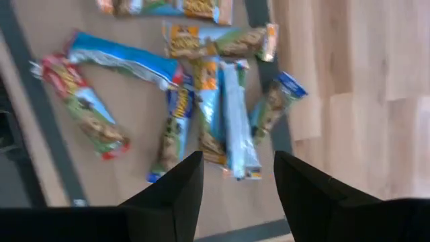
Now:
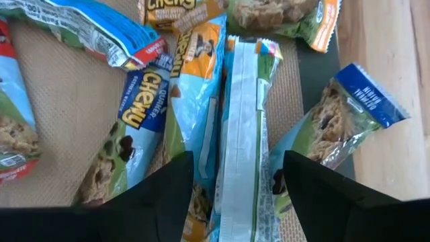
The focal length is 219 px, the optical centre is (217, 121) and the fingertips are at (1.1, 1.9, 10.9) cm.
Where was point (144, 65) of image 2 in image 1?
[178, 85]
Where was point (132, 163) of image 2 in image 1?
[182, 135]
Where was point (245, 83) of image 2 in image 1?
[233, 90]
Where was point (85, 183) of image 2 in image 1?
[161, 149]
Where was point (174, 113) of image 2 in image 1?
[201, 110]
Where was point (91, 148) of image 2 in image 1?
[151, 130]
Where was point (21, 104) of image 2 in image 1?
[105, 114]
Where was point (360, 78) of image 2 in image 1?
[287, 78]
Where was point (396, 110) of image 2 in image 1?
[304, 91]
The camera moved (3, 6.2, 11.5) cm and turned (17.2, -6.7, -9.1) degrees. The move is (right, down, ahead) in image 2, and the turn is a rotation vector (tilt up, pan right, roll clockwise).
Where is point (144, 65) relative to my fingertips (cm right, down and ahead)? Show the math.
Same point in image 1: (178, 85)
Lens distortion: small
With the camera's turn undone = (178, 85) rotated by (-17.2, 6.7, 9.1) degrees = (205, 147)
Parallax in y = 147 − 65 = 82 px
Pixels from centre = 147 − 121 = 26 px
Depth = (focal length × move down − pixels from centre × move ahead) / parallax = (219 × 6.2 − 26 × 11.5) / 82 = (1357.8 − 299) / 82 = 1058.8 / 82 = 12.9 cm
Right of the camera = (x − centre x) × depth / focal length = (144 − 217) × 12.9 / 219 = -4.3 cm
Down from the camera = (y − centre y) × depth / focal length = (65 − 121) × 12.9 / 219 = -3.3 cm
Offset = (right, down, depth) − fingertips = (-4.3, -3.3, 12.9) − (1.1, 1.9, 10.9) = (-5.4, -5.2, 2.0) cm
Would the fingertips close on that exact spot? no
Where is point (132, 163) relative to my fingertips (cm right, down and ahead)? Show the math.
Same point in image 1: (182, 135)
Lens distortion: small
With the camera's turn undone = (182, 135) rotated by (-17.2, 6.7, 9.1) degrees = (199, 199)
Parallax in x = 199 − 132 = 67 px
Pixels from centre = 199 − 217 = -18 px
Depth = (focal length × move right − pixels from centre × move ahead) / parallax = (219 × 3 − (-18) × 11.5) / 67 = (657 − (-207)) / 67 = 864 / 67 = 12.9 cm
Right of the camera = (x − centre x) × depth / focal length = (132 − 217) × 12.9 / 219 = -5.0 cm
Down from the camera = (y − centre y) × depth / focal length = (163 − 121) × 12.9 / 219 = 2.5 cm
Offset = (right, down, depth) − fingertips = (-5.0, 2.5, 12.9) − (1.1, 1.9, 10.9) = (-6.1, 0.6, 2.0) cm
Would the fingertips close on that exact spot? no
